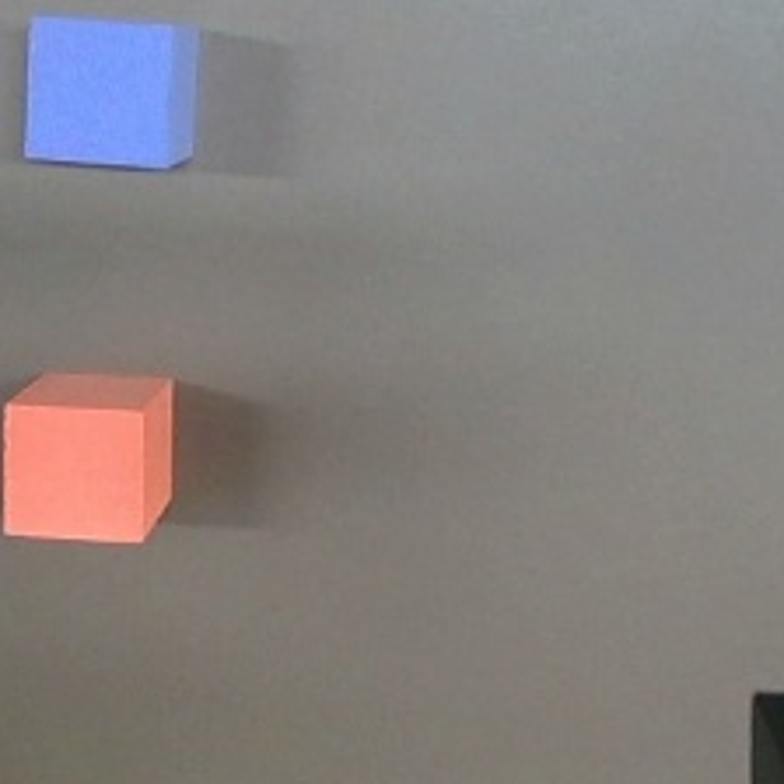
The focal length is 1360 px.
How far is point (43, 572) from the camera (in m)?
0.67
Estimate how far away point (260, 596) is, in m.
0.66
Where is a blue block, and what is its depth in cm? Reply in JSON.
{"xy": [110, 82], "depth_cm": 56.4}
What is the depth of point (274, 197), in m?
0.63
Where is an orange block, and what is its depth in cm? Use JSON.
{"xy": [89, 432], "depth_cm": 59.2}
